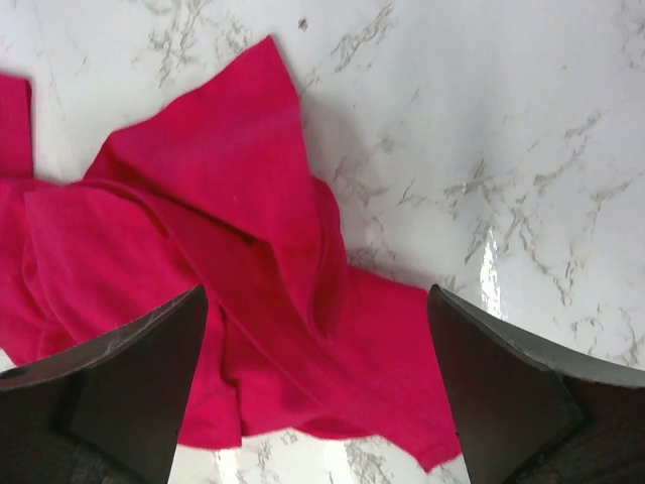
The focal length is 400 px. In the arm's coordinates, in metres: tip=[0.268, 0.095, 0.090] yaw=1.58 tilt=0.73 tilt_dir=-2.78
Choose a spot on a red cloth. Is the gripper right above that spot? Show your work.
Red cloth: at (203, 194)
Going straight down, the gripper lands at: (358, 254)
Error right in the image ≈ -0.074 m
Error up in the image ≈ 0.035 m
Image right, in the arm's axes = (cos(yaw), sin(yaw)) = (cos(1.58), sin(1.58)) = (-0.009, 1.000)
Image up, in the arm's axes = (-sin(yaw), cos(yaw)) = (-1.000, -0.009)
Move = error right × image right + error up × image up = -0.074 × (-0.009, 1.000) + 0.035 × (-1.000, -0.009) = (-0.034, -0.074) m
Target = tip + move = (0.268, 0.095) + (-0.034, -0.074) = (0.234, 0.021) m
Distance to move = √((-0.034)² + (-0.074)²) = 0.081 m
Lined up (within 0.02 m)? 0.081 ≥ 0.02, so no
